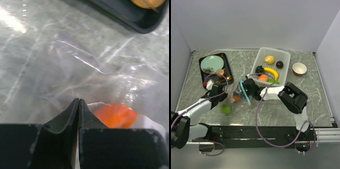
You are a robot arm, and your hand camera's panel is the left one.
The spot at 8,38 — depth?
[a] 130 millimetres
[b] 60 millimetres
a
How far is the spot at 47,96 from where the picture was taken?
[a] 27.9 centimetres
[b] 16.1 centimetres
b
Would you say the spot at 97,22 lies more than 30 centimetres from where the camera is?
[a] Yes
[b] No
b
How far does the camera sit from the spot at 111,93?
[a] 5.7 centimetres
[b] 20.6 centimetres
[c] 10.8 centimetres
b
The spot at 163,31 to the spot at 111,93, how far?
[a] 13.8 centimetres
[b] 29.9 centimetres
a
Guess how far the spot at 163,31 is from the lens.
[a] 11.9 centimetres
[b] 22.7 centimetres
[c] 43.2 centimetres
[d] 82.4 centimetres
b
